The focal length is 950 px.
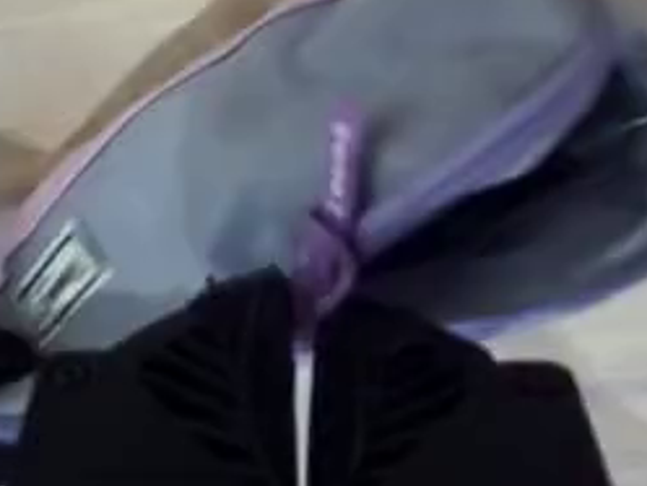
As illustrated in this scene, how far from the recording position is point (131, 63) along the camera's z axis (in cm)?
28.3

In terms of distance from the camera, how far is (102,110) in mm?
295

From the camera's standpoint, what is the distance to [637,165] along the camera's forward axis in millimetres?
220

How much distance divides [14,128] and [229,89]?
3.88 inches

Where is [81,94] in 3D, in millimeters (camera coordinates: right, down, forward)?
(-75, -46, 291)

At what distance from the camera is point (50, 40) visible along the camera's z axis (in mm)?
279

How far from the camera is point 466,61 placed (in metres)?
0.210

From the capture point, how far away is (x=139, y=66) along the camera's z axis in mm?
284

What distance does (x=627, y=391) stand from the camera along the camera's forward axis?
14.78 inches

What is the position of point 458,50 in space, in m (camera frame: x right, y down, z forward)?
(0.030, -0.043, 0.213)

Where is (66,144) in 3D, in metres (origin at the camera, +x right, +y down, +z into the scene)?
(-0.083, -0.032, 0.304)

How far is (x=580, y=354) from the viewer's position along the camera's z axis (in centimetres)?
36.2

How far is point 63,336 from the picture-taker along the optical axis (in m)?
0.268
